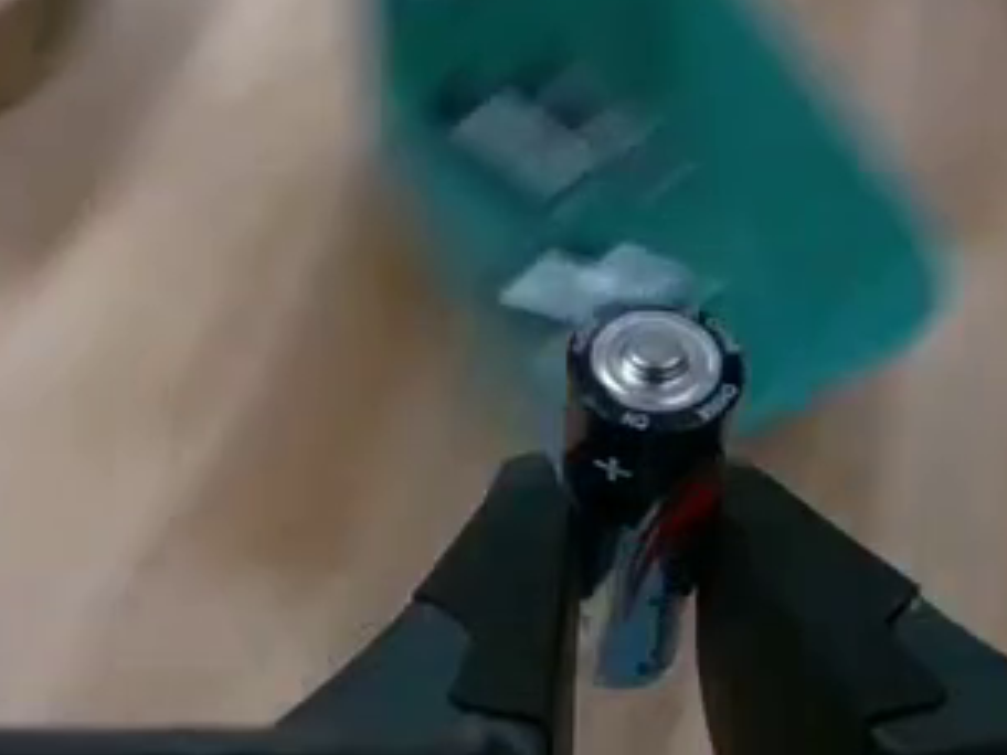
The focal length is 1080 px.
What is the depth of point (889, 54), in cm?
39.1
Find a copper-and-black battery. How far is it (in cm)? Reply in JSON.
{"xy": [654, 355], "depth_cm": 8.9}
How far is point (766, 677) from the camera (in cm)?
7.8
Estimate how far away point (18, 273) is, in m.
0.261
